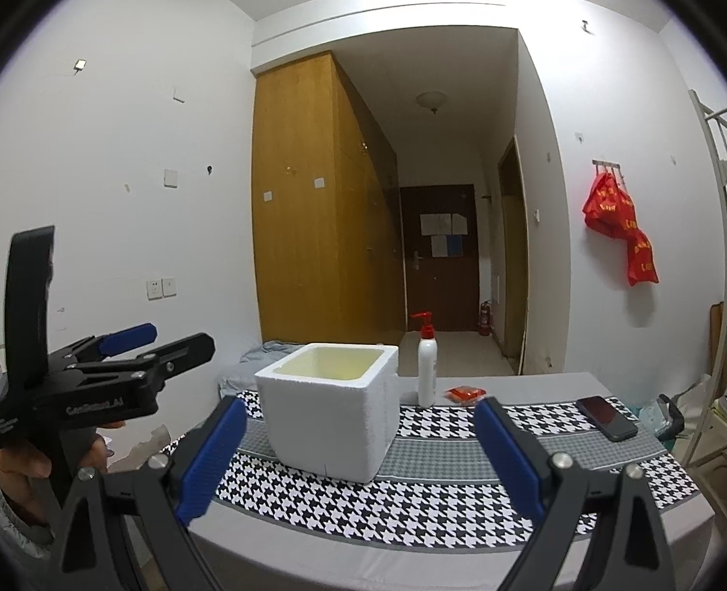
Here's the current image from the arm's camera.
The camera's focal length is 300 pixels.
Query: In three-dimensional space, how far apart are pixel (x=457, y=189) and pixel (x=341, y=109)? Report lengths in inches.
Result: 93.4 in
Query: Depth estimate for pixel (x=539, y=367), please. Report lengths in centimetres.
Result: 161.5 cm
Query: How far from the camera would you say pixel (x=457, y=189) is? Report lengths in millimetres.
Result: 3558 mm
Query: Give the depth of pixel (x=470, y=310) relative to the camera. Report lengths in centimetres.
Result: 370.6 cm
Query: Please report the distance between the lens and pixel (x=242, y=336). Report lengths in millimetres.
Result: 1588 mm
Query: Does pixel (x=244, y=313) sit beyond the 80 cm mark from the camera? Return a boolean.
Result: true
